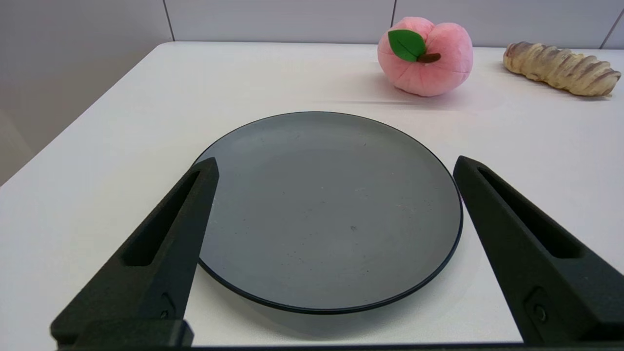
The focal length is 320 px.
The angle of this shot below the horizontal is 40 degrees.
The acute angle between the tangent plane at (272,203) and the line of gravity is 88 degrees.
